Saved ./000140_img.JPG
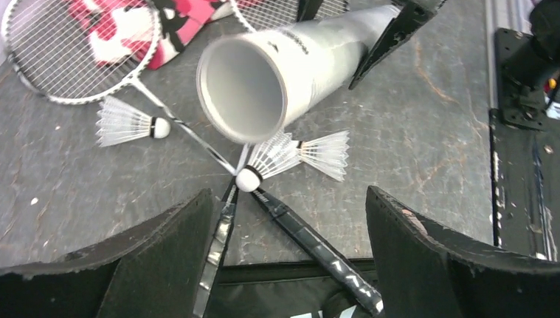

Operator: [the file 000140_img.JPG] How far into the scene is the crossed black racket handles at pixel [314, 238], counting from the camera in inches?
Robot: Around 13.8 in.
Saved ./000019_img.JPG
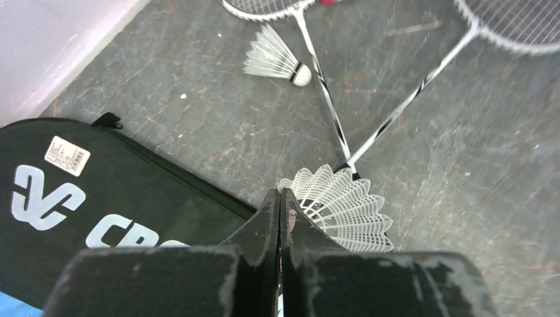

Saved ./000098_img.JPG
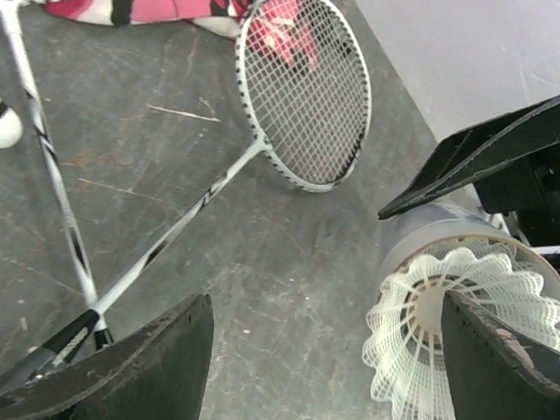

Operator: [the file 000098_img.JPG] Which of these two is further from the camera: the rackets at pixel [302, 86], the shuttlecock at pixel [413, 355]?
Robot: The rackets.
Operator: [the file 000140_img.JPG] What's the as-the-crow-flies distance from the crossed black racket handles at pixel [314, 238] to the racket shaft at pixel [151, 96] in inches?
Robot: Around 10.8 in.
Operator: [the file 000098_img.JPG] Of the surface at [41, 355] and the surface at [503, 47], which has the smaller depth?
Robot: The surface at [41, 355].
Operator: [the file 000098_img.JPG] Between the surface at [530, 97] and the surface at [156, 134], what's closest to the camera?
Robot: The surface at [156, 134].
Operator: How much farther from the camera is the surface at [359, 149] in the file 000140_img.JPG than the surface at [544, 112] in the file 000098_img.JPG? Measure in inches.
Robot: 7.2 in.
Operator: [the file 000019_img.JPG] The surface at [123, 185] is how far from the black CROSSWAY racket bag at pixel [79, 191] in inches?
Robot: Around 2.4 in.
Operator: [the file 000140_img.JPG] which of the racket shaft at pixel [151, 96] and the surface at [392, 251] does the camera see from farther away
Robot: The racket shaft at pixel [151, 96].
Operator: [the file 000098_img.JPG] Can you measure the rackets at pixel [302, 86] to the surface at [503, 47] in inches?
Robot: Around 12.8 in.
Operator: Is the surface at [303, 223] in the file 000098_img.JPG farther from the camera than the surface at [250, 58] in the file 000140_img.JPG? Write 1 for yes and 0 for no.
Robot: 1
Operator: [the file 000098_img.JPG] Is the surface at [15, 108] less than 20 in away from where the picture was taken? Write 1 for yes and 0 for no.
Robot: 1
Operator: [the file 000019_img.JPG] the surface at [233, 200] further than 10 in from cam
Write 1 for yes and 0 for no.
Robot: 1
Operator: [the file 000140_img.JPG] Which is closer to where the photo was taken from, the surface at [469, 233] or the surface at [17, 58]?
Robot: The surface at [469, 233].
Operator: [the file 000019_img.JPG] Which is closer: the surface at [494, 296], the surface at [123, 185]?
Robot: The surface at [494, 296].
